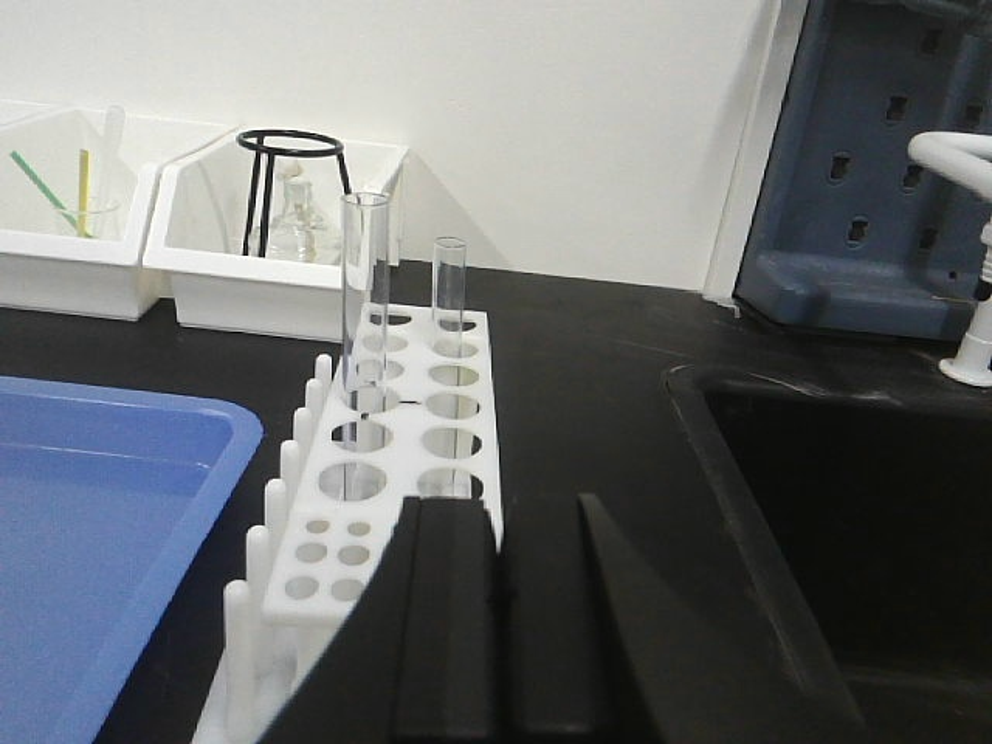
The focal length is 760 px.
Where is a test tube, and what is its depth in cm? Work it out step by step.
Position in the image: (450, 248)
Edges: (449, 237), (449, 355)
Size in the image = 355 − 237 = 118 px
Real size ≈ 5.6 cm
Depth = focal length × real size / size in the image = 760 × 5.6 / 118 = 36.1 cm
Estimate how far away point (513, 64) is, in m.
0.691
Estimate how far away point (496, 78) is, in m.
0.696
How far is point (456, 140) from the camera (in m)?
0.720
